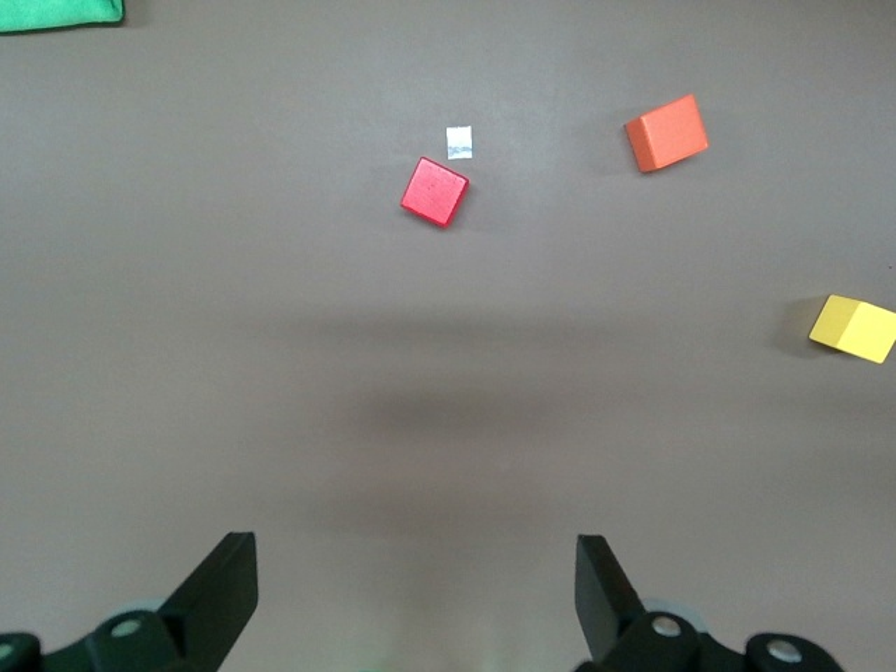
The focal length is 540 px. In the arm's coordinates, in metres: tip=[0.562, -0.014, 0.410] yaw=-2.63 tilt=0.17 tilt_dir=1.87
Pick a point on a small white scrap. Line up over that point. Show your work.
Small white scrap: at (461, 143)
Spot straight below the gripper: (456, 299)
Gap right in the image: about 0.007 m
Gap up in the image: about 0.154 m
Image right, in the arm's axes = (cos(yaw), sin(yaw)) = (cos(-2.63), sin(-2.63)) = (-0.872, -0.490)
Image up, in the arm's axes = (-sin(yaw), cos(yaw)) = (0.490, -0.872)
Move = gap right * image right + gap up * image up = 0.007 * (-0.872, -0.490) + 0.154 * (0.490, -0.872) = (0.069, -0.138) m
New position = tip + move = (0.562, -0.014) + (0.069, -0.138) = (0.631, -0.152) m
Length of the move = sqrt(0.069^2 + (-0.138)^2) = 0.154 m
Lined up before moving (within 0.02 m)? 0.154 >= 0.02, so no
